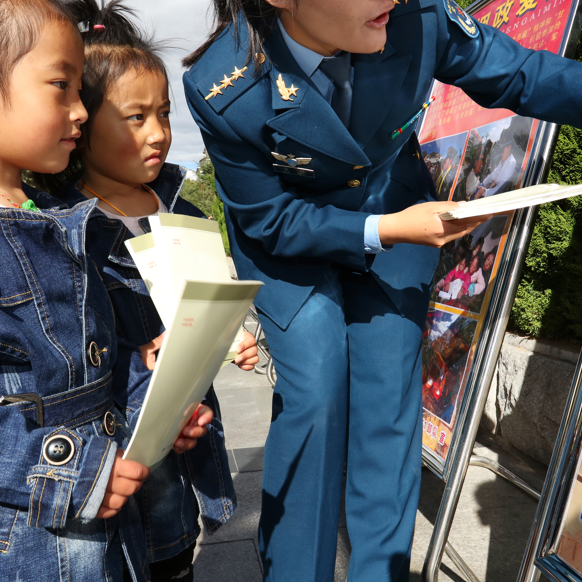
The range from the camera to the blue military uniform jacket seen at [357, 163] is 114.0 cm.
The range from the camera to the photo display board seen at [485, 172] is 143.5 cm.
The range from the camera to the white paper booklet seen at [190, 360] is 74.8 cm.
